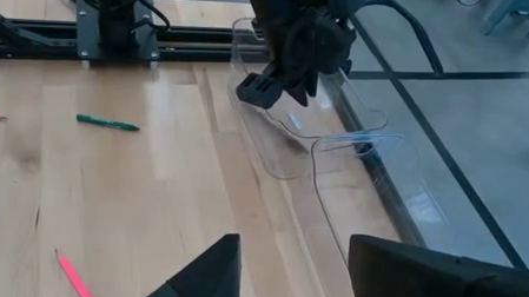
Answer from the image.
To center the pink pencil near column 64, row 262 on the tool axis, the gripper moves 22.9cm left and 17.2cm down.
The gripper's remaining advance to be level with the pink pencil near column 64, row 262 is 28.0cm.
